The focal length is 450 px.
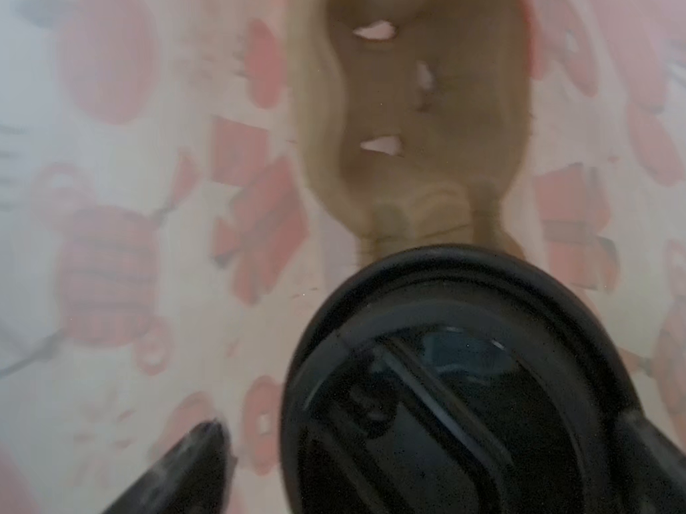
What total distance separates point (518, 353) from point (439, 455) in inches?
1.12

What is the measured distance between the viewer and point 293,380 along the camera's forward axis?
0.112 m

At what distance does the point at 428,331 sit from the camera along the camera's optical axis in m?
0.100

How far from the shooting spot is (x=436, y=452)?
10.4 centimetres

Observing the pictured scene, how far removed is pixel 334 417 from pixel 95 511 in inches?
5.00

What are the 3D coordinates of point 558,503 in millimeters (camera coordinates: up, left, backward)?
(-49, -47, -98)

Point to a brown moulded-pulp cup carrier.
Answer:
[405,81]

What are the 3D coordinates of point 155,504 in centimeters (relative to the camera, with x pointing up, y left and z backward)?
(-3.6, 2.9, -8.5)

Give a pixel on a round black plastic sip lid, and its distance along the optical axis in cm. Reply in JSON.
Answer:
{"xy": [462, 463], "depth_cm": 10.3}

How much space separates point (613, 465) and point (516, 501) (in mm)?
22

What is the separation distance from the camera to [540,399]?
0.312ft

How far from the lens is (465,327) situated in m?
0.097

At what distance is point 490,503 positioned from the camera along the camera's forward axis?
10.2 cm

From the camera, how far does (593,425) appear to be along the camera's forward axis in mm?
91

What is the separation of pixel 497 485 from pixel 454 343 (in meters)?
0.029

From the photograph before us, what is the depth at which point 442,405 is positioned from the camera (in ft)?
0.330
